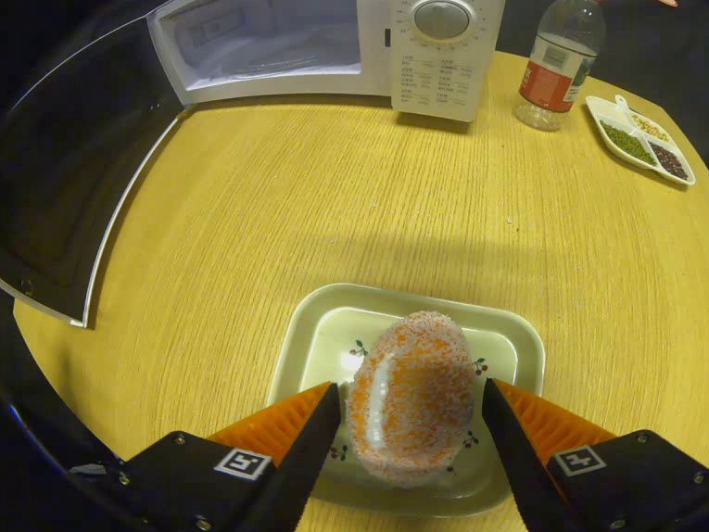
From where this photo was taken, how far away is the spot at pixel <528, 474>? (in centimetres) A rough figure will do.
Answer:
6 cm
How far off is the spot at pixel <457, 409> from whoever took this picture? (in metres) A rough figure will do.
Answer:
0.11 m
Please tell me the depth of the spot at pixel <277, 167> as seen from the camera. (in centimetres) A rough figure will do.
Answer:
25 cm
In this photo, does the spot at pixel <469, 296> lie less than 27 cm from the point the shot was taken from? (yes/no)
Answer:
yes
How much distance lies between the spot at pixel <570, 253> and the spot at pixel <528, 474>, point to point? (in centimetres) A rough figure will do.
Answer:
18 cm
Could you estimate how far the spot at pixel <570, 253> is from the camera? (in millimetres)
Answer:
173 mm
